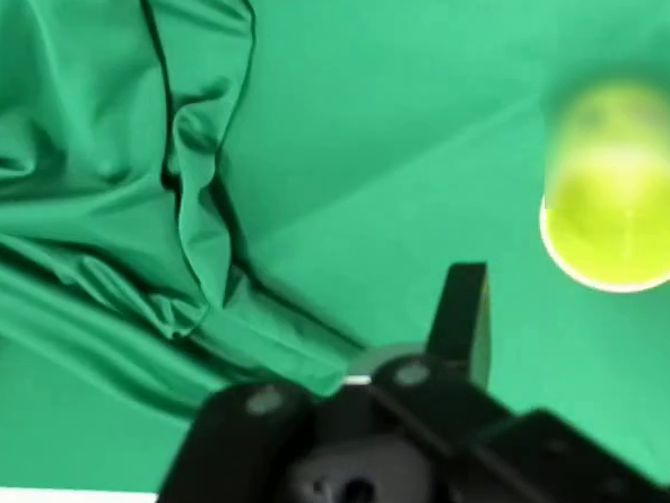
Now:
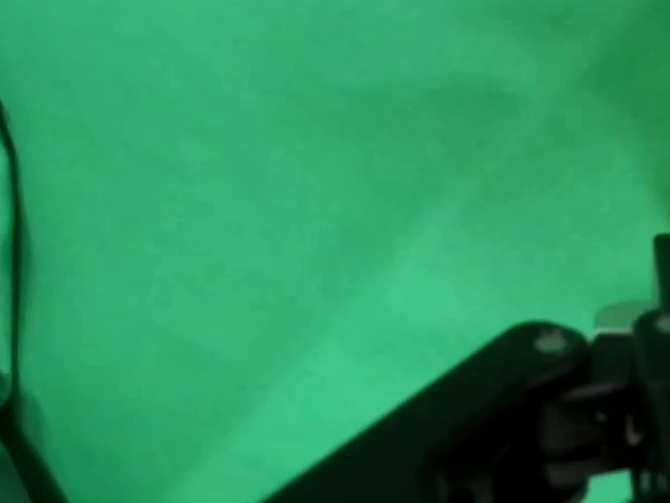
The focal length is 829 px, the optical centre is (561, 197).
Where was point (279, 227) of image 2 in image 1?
[387, 111]
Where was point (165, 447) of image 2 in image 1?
[295, 195]
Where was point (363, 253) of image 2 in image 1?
[425, 133]
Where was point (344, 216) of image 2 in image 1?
[421, 114]
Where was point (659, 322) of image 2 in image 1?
on the gripper
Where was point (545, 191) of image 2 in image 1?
[522, 130]
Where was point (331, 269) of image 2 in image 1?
[407, 136]
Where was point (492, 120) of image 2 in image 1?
[506, 92]
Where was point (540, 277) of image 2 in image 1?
[508, 166]
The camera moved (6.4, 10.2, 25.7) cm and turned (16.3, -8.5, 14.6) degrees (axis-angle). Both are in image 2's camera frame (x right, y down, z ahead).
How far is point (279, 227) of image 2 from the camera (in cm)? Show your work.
In image 1: (387, 111)
Lens distortion: small
Corrected for the turn = (387, 111) rotated by (-16.3, 8.5, -14.6) degrees = (524, 377)
Disparity in x = 524 − 279 = 245 px
Pixels from centre = 524 − 561 = -37 px
Depth = (focal length × move right − pixels from centre × move ahead) / disparity = (829 × 6.4 − (-37) × 25.7) / 245 = (5305.6 − (-950.9)) / 245 = 6256.5 / 245 = 25.5 cm
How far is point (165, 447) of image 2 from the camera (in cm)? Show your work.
In image 1: (295, 195)
Lens distortion: small
Corrected for the turn = (295, 195) rotated by (-16.3, 8.5, -14.6) degrees = (454, 485)
Disparity in x = 454 − 165 = 289 px
Pixels from centre = 454 − 561 = -107 px
Depth = (focal length × move right − pixels from centre × move ahead) / disparity = (829 × 6.4 − (-107) × 25.7) / 289 = (5305.6 − (-2749.9)) / 289 = 8055.5 / 289 = 27.9 cm
